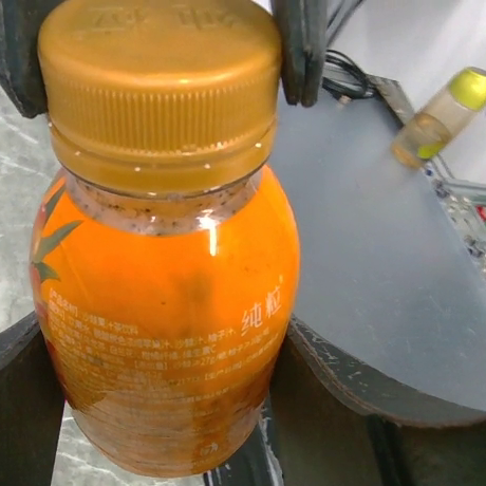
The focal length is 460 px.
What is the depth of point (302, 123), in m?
0.759
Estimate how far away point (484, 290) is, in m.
0.680
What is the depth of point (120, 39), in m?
0.067
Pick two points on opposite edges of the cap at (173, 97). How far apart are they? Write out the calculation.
Physical size: about 3.5 cm
Edges: (49, 97), (277, 97)
Size in pixels = 277 - 49 = 228 px
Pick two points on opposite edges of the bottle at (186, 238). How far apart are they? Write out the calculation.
Physical size: about 5.5 cm
Edges: (33, 238), (297, 238)
Size in pixels = 297 - 33 = 264 px
